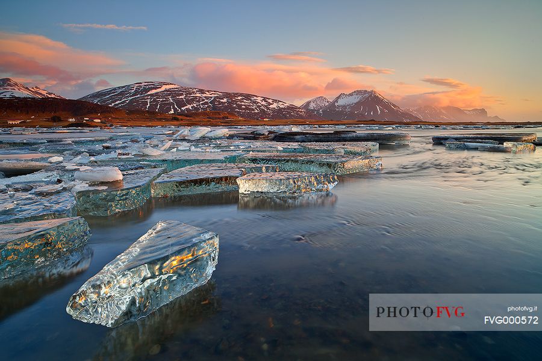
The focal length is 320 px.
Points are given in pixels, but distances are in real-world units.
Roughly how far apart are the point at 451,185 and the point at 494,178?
1.31 m

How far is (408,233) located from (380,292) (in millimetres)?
1174

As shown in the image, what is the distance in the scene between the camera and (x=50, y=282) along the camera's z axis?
210 cm

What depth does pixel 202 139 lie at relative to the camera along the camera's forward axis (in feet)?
57.6

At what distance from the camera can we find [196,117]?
2783 inches

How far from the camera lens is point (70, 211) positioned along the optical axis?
315 cm

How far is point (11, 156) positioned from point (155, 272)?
31.3ft

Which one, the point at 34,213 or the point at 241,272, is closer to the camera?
the point at 241,272

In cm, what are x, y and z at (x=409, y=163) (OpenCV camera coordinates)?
(351, -42, 819)

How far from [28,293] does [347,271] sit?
1.97m

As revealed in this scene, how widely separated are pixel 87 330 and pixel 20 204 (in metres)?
2.30

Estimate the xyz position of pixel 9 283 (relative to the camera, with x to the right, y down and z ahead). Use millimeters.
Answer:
(-1697, 666, 2102)

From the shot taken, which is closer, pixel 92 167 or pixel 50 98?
pixel 92 167

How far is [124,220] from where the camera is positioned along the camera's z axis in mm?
3453

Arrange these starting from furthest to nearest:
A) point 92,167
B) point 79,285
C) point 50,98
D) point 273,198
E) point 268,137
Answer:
point 50,98 > point 268,137 > point 92,167 > point 273,198 > point 79,285

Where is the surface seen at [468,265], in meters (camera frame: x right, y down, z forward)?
(1.32, 0.57, 2.17)

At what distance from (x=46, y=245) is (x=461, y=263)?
2934 mm

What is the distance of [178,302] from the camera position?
5.98 feet

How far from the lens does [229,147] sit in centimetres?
973

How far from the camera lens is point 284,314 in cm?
166

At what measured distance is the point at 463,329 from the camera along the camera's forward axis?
5.09 feet

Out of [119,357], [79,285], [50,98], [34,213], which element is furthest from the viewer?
[50,98]

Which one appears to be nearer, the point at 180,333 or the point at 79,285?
the point at 180,333
